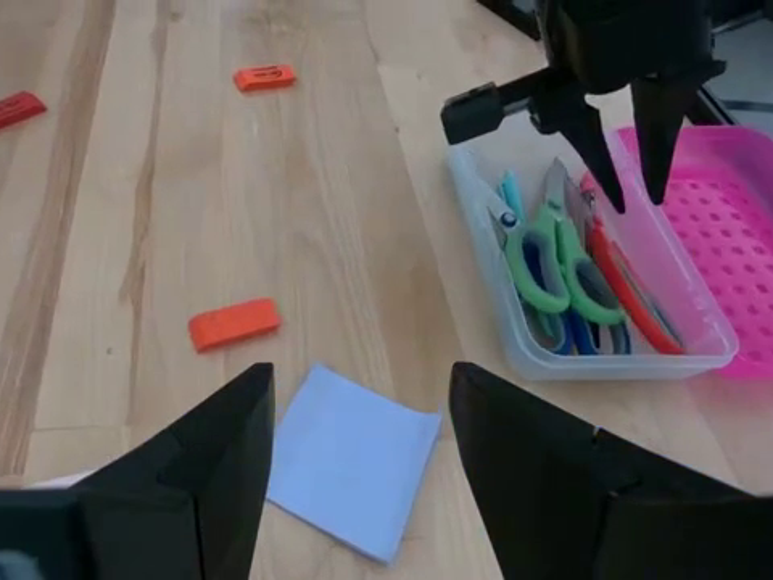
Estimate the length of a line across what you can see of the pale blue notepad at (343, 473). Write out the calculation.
True span ≈ 7.4 cm
Endpoints: (320, 529), (376, 395)
Span in pixels = √((376 − 320)² + (529 − 395)²) = 145 px
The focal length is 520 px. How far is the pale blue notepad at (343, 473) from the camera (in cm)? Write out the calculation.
Distance from the camera = focal length × true span / span in pixels = 520 × 7.4 / 145 = 26.5 cm
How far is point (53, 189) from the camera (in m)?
0.340
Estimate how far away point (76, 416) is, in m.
0.259
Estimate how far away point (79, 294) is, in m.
0.299
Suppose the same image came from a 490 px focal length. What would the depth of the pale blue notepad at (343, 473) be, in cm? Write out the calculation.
Distance from the camera = focal length × true span / span in pixels = 490 × 7.4 / 145 = 25.0 cm
